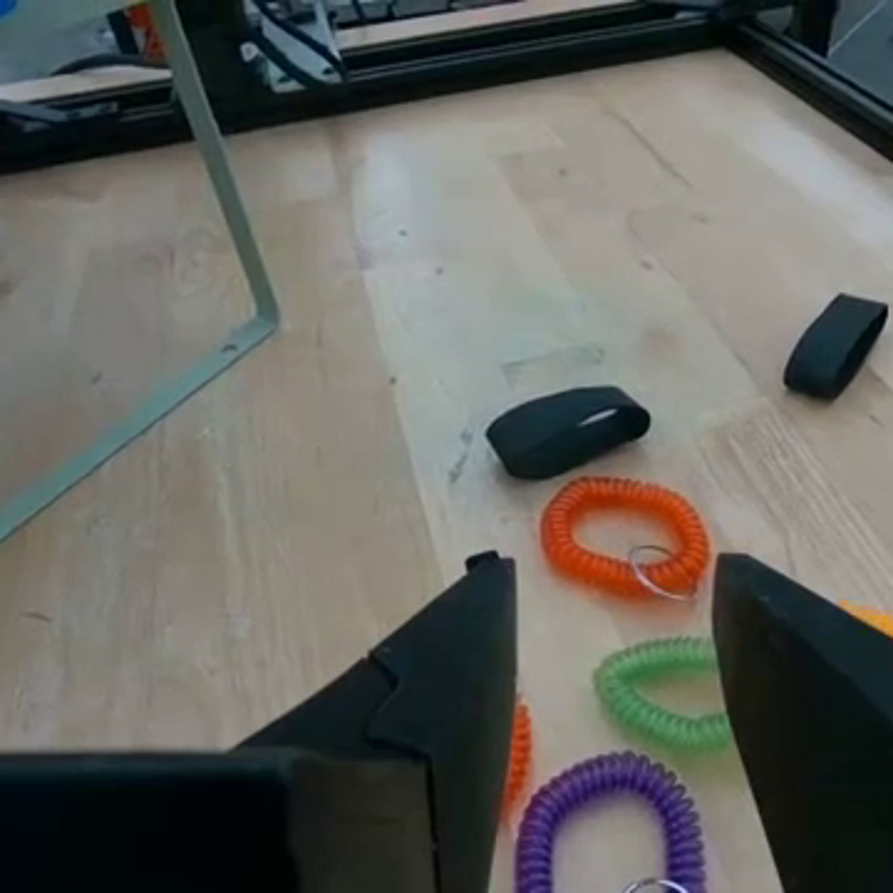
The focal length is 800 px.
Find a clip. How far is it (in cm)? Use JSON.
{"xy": [569, 432], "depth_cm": 28.7}
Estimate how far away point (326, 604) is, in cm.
25.7
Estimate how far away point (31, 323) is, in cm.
38.6
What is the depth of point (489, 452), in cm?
30.4
